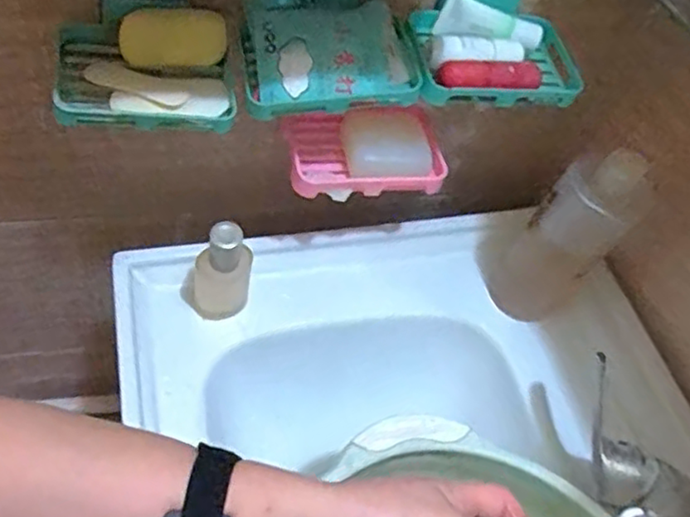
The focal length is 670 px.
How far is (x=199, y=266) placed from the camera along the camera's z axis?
552 mm

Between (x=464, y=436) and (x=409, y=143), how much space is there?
0.229 meters

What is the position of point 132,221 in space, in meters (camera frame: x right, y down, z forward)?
(-0.229, -0.040, 0.691)

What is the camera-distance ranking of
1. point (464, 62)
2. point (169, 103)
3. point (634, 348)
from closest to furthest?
point (169, 103) < point (464, 62) < point (634, 348)

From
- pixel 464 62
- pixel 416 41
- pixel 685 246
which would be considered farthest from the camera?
pixel 685 246

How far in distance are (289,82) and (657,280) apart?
1.239 feet

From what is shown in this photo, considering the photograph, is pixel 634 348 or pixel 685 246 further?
pixel 634 348

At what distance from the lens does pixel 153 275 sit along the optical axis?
1.971 feet

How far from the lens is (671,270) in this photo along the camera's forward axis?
24.32 inches

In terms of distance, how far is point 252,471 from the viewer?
0.361 meters

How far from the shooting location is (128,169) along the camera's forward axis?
62.8cm

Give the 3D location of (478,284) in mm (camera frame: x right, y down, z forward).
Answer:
(129, 23, 692)

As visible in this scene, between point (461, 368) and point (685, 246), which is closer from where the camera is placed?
point (685, 246)

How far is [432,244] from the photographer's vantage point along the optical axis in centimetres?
68.6

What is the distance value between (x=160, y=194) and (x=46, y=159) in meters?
0.123

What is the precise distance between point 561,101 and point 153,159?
36.8 centimetres

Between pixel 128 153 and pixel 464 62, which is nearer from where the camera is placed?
pixel 464 62

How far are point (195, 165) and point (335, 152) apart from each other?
0.160m

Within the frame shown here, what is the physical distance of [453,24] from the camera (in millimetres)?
527

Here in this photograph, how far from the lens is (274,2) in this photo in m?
0.468

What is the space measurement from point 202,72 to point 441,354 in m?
0.349

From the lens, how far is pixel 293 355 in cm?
63.4

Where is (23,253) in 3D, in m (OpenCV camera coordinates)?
(-0.350, -0.005, 0.688)
